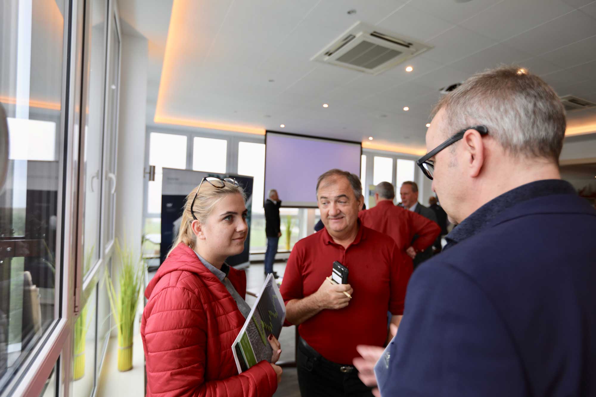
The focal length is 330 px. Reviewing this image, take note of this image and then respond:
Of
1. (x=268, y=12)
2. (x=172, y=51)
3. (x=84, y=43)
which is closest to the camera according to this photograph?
(x=84, y=43)

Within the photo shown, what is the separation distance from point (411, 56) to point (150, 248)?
259 inches

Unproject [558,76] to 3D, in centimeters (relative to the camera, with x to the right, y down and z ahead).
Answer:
(348, -163, 439)

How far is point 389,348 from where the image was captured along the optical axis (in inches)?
24.9

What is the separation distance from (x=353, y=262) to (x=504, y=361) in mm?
1224

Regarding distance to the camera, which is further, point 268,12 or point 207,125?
point 207,125

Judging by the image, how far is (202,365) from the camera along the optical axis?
3.32 feet

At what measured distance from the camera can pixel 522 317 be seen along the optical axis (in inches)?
18.4

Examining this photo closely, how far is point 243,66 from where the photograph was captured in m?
4.50

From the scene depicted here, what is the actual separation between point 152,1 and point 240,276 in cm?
276

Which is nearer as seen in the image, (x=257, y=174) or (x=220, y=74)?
(x=220, y=74)

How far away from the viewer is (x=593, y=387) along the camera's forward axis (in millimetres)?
498

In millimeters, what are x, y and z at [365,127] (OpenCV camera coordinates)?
(1636, -1704, 7949)

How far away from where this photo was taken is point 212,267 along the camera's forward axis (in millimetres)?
1282

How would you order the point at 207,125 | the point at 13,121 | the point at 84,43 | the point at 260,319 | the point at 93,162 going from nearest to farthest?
1. the point at 13,121
2. the point at 260,319
3. the point at 84,43
4. the point at 93,162
5. the point at 207,125

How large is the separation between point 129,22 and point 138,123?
1.00m

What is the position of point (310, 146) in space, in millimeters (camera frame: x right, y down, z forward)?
(360, -1439, 9141)

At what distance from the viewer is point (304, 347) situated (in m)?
1.70

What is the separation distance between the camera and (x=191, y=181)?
3.84 m

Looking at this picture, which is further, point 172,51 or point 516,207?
point 172,51

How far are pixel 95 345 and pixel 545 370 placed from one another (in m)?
2.55

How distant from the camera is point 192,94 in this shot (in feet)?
19.3

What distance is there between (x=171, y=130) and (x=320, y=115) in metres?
3.92
